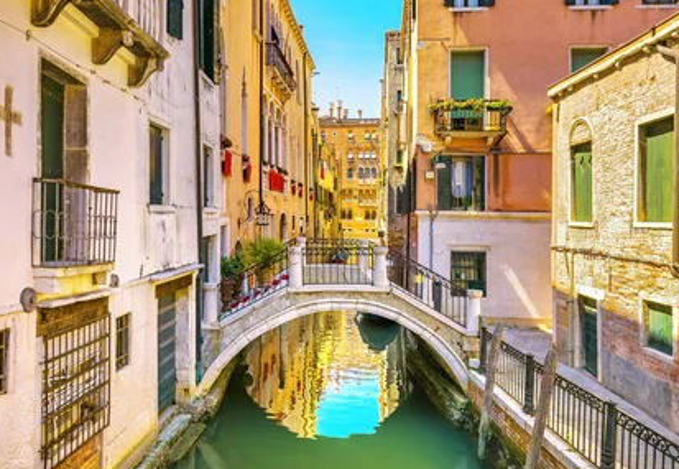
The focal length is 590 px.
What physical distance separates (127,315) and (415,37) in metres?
11.4

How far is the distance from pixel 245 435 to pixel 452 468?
4116mm

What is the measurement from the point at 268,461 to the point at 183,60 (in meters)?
7.14

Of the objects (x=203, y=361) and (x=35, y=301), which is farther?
(x=203, y=361)

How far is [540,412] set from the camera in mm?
7627

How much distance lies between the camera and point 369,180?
58313 mm

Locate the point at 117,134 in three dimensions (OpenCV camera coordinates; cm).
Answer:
(-274, -125, 746)

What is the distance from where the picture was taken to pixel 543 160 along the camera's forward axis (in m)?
15.2

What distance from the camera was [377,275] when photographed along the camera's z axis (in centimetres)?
1192

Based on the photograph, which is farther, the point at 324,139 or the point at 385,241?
the point at 324,139

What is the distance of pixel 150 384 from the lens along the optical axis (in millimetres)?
8970

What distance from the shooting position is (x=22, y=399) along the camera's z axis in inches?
223

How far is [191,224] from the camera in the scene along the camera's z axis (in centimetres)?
1041

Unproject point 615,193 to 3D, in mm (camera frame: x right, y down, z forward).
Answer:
(4553, -676, 9386)

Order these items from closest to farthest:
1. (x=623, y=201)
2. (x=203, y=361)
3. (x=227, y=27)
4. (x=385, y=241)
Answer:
(x=623, y=201) → (x=203, y=361) → (x=227, y=27) → (x=385, y=241)

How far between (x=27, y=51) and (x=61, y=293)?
2.33 metres

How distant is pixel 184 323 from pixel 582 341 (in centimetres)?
734

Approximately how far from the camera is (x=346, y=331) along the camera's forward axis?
75.3 feet

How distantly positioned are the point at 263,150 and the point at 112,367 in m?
11.1

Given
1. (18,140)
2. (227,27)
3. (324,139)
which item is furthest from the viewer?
(324,139)

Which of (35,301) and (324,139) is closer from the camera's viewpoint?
(35,301)

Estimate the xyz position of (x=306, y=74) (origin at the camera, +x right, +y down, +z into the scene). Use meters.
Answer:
(-1.74, -8.59, 31.51)

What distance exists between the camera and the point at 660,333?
834cm
